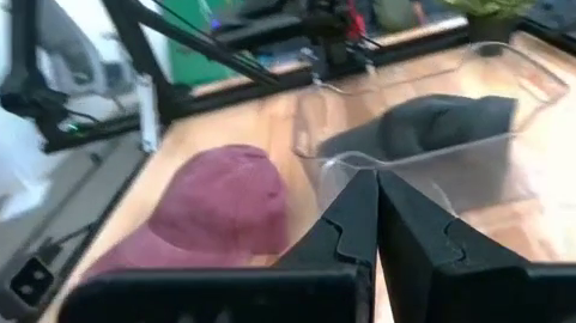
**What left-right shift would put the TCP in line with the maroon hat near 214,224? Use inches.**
5.6 in left.

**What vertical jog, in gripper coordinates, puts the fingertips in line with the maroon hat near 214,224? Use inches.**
7.2 in down.

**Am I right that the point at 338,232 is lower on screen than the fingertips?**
Yes.

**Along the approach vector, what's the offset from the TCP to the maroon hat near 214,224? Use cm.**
About 23.3 cm.

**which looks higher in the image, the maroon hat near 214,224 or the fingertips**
The fingertips.

